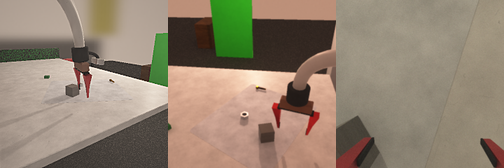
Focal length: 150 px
greater camera distance (the cube at 338,147, the surface at 456,49) - the surface at 456,49
the surface at 350,111 observed depth - 18 cm
the surface at 444,36 depth - 16 cm
the surface at 361,20 camera depth - 17 cm
the surface at 430,159 distance to camera - 18 cm
